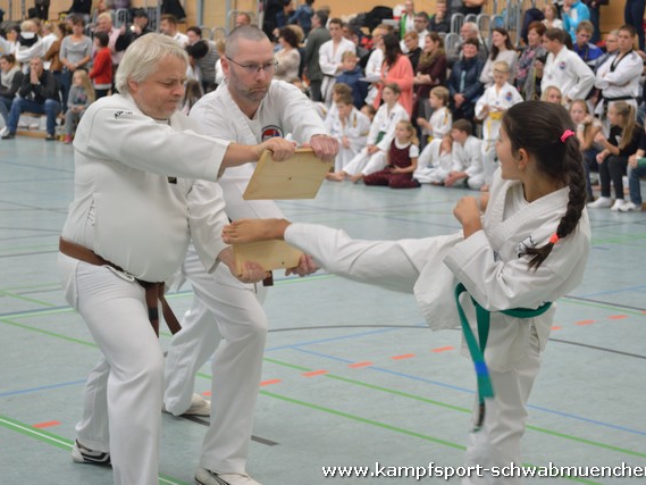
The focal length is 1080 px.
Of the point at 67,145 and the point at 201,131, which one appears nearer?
the point at 201,131

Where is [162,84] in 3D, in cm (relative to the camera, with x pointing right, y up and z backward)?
(-66, 65, -448)

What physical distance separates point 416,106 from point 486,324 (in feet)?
48.1

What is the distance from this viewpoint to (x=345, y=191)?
16420 mm

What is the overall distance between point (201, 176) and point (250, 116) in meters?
1.32

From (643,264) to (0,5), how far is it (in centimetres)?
2654

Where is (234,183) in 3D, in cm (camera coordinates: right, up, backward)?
(-43, 29, -532)

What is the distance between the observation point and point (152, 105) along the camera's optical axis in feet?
14.9

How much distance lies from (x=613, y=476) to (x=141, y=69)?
2839 mm

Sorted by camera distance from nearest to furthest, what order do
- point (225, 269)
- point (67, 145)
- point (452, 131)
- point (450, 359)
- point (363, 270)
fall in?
1. point (363, 270)
2. point (225, 269)
3. point (450, 359)
4. point (452, 131)
5. point (67, 145)

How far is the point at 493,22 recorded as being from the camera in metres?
20.0

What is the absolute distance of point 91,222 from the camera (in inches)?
176

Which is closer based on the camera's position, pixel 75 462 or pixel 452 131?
pixel 75 462

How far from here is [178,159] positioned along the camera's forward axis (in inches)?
169

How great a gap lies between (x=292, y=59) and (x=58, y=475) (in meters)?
14.3

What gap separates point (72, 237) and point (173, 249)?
426 mm

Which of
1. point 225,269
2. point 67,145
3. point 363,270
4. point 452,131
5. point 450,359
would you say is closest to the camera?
point 363,270

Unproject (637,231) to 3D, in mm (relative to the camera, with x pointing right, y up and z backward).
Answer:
(3704, 134, -12737)

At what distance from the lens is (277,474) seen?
508 centimetres

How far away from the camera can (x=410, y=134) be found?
1699cm

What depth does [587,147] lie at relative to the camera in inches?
581

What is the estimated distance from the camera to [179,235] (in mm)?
4586

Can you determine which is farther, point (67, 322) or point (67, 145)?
point (67, 145)
